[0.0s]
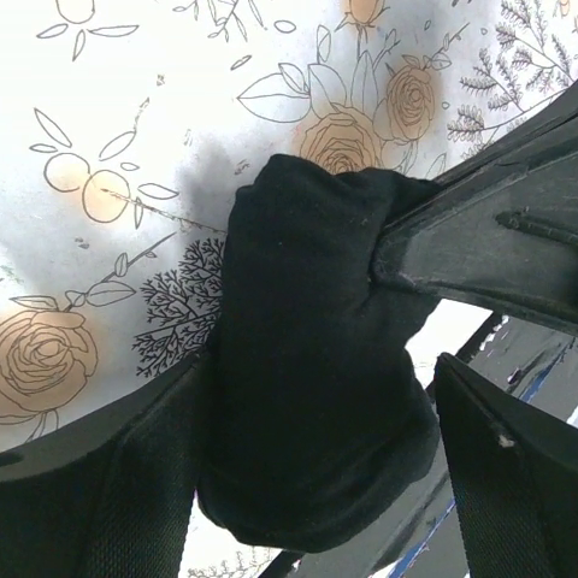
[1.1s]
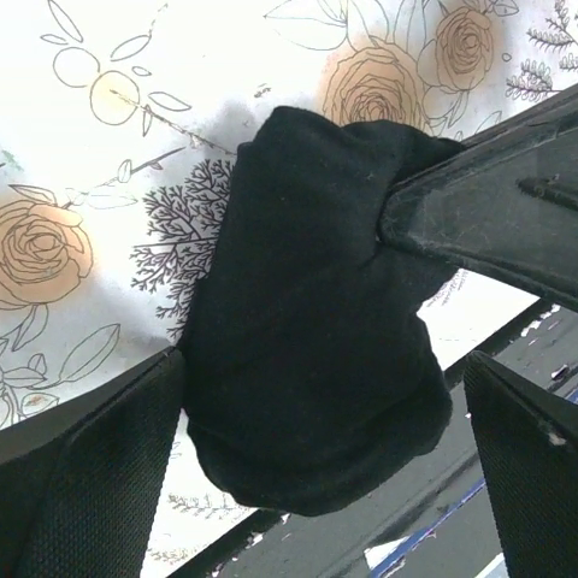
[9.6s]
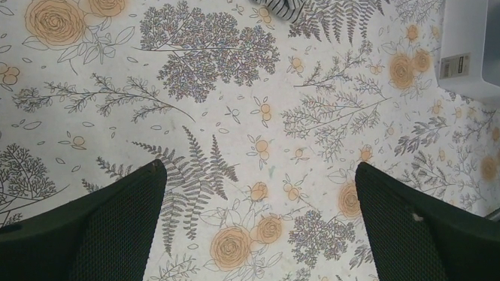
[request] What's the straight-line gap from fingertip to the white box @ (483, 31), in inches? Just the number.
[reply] 14.9
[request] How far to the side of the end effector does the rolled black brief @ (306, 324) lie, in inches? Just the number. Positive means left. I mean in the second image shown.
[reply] 0.2
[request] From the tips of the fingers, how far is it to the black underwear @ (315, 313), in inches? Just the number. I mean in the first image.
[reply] 1.1
